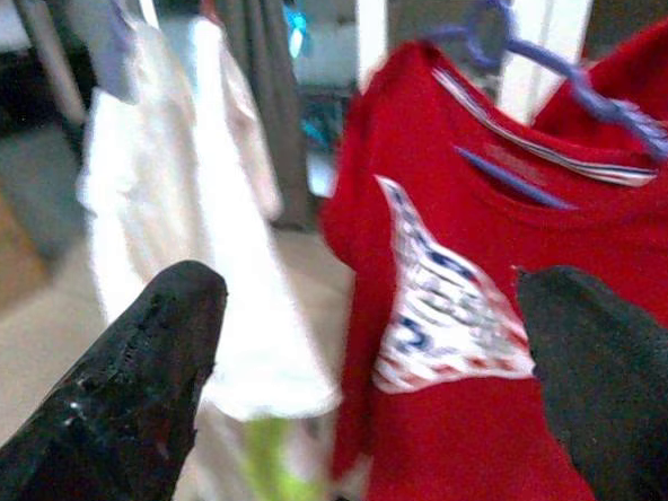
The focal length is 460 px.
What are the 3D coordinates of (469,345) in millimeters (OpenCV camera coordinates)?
(124, 86, 410)

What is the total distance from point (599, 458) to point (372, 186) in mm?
373

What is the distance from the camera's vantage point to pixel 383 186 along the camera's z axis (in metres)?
0.43

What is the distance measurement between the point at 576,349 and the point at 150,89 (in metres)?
0.40

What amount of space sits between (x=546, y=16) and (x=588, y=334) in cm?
91.0

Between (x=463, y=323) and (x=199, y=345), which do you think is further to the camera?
(x=463, y=323)

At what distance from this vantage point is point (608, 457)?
0.07 metres

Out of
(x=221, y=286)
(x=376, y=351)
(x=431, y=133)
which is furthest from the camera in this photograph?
(x=376, y=351)

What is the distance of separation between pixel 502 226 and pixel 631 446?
288 mm

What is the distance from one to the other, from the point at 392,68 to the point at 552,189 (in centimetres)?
17.1

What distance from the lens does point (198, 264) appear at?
9.8cm

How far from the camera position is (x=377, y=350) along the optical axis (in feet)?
1.67

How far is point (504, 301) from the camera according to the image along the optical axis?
37.1cm

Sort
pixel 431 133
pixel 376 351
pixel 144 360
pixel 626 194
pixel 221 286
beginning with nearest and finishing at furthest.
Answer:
pixel 144 360
pixel 221 286
pixel 626 194
pixel 431 133
pixel 376 351

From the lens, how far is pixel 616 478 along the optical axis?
2.79 inches

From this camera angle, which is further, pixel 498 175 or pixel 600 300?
pixel 498 175

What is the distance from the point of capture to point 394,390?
0.49 m

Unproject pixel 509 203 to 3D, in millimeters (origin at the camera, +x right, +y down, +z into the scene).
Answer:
(127, -34, 325)

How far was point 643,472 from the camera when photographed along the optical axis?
0.213ft

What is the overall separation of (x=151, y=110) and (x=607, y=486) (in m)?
0.41

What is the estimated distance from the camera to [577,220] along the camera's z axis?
0.948 ft

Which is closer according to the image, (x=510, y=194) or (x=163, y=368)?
(x=163, y=368)

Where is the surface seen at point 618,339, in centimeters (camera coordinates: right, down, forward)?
(4.5, 1.4, 7.1)
